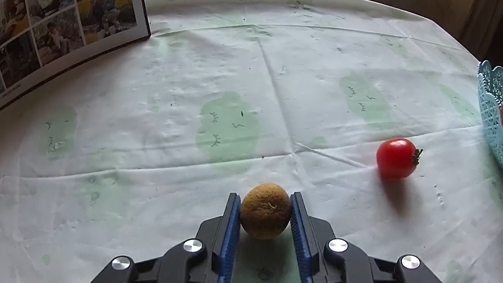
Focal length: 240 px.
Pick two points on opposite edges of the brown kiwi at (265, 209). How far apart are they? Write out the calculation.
Physical span ≈ 2.8 cm
Opposite edges: (265, 183), (265, 240)
Apparent span = 240 - 183 = 57 px
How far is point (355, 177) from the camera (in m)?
0.148
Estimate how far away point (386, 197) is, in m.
0.139
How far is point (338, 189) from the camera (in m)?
0.142
